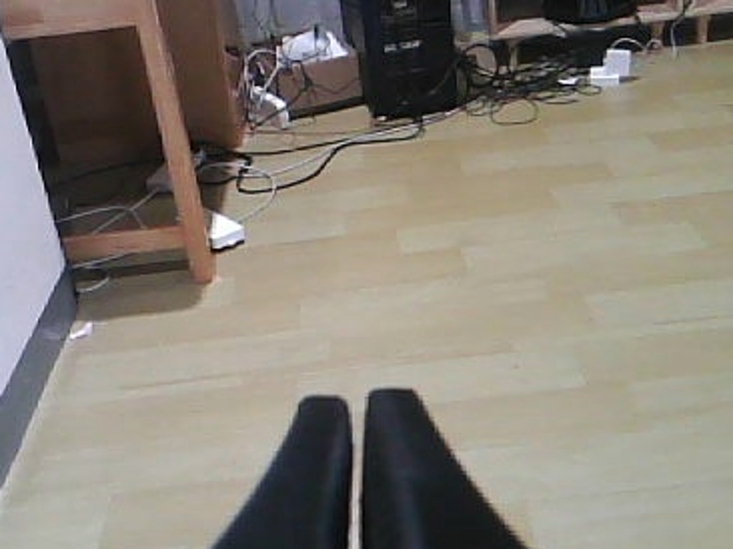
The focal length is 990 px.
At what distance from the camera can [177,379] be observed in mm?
1785

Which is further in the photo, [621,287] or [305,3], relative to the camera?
[305,3]

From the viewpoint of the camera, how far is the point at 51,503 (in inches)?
60.30

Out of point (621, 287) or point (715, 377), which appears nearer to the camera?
point (715, 377)

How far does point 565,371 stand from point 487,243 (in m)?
0.486

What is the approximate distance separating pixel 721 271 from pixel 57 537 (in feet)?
4.153

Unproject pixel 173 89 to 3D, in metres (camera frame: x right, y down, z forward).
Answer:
(-0.374, -0.358, 1.897)

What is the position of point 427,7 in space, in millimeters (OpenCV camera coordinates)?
(166, -727, 2658)

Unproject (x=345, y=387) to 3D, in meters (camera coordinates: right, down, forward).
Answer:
(-0.036, 0.191, 1.688)

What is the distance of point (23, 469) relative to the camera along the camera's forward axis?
1.615 m

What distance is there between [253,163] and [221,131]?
0.164 m

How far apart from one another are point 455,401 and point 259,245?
0.740 meters

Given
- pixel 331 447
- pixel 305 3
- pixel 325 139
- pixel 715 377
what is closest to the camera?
pixel 331 447

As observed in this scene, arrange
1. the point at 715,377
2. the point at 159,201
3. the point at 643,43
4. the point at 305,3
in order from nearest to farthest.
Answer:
the point at 715,377, the point at 159,201, the point at 643,43, the point at 305,3

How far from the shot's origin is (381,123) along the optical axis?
2801mm

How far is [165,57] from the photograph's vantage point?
1.869 m

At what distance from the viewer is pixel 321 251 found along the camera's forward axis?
2151 millimetres

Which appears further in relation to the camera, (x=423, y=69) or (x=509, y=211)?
(x=423, y=69)

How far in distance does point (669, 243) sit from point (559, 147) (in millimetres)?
569

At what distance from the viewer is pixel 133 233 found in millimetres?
2035

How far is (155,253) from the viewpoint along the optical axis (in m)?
2.239

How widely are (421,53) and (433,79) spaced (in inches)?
3.31

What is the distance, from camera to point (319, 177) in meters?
2.512
